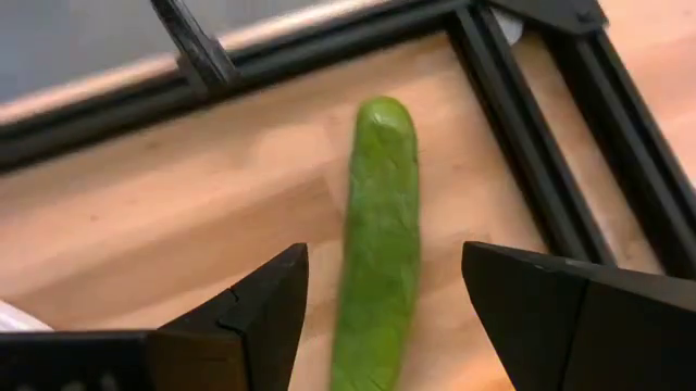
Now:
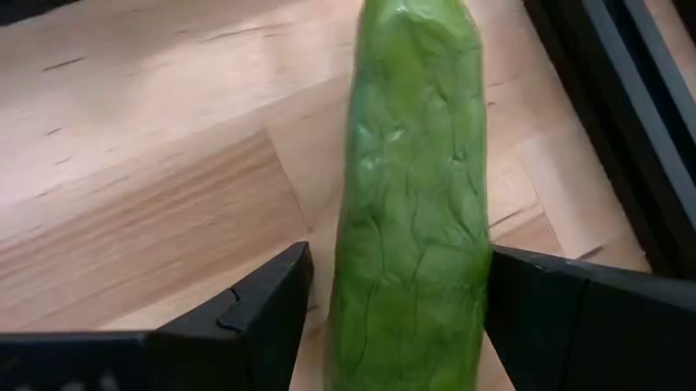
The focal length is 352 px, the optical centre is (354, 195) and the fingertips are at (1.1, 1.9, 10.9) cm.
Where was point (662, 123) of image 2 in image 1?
[552, 185]
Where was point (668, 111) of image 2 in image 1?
[555, 178]
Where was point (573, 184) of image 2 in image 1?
[508, 215]
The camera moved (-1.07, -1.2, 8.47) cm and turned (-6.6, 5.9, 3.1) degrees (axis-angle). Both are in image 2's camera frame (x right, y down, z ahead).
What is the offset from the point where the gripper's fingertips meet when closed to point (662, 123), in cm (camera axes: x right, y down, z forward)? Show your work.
Same point in image 1: (552, 185)
Lens distortion: small
With the camera's turn undone = (552, 185) rotated by (6.6, -5.9, -3.1) degrees = (507, 136)
Shift in x = 507 - 662 = -155 px
Pixels from centre = 507 - 354 = 153 px
Depth = (focal length * move right - pixels from centre * move ahead) / shift = (352 * (-1.07) - 153 * 8.47) / (-155) = (-376.64 - 1295.91) / (-155) = -1672.55 / (-155) = 10.8 cm
Right of the camera: about 9.6 cm
Down from the camera: about -2.3 cm
Offset = (right, down, depth) - fingertips = (9.6, -2.3, 10.8) - (1.1, 1.9, 10.9) = (8.5, -4.2, -0.1) cm
Between the fingers? no
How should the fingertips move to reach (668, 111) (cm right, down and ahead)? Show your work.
Same point in image 1: (555, 178)
Lens distortion: small
With the camera's turn undone = (555, 178) rotated by (6.6, -5.9, -3.1) degrees = (510, 129)
Shift in x = 510 - 668 = -158 px
Pixels from centre = 510 - 354 = 156 px
Depth = (focal length * move right - pixels from centre * move ahead) / shift = (352 * (-1.07) - 156 * 8.47) / (-158) = (-376.64 - 1321.32) / (-158) = -1697.96 / (-158) = 10.7 cm
Right of the camera: about 9.7 cm
Down from the camera: about -2.6 cm
Offset = (right, down, depth) - fingertips = (9.7, -2.6, 10.7) - (1.1, 1.9, 10.9) = (8.6, -4.5, -0.2) cm
Between the fingers? no
